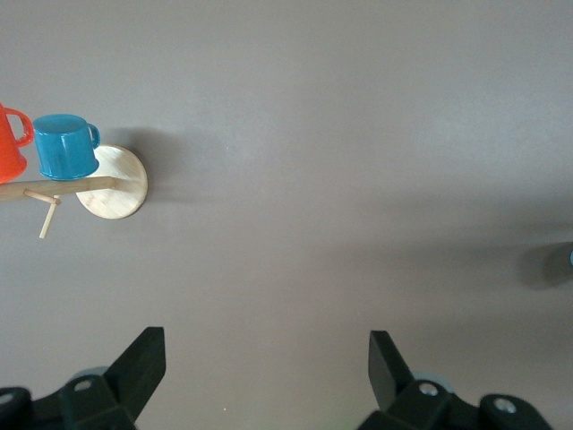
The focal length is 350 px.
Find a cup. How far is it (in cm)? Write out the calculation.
Pixel: (66, 139)
Edge pixels: (64, 114), (71, 179)
Size in pixels = √((71 − 64)² + (179 − 114)²) = 65 px
Actual size ≈ 8.6 cm
Distance = focal length × actual size / size in pixels = 350 × 8.6 / 65 = 46.3 cm
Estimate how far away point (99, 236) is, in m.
0.63
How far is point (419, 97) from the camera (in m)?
0.56
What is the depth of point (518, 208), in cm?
58.7
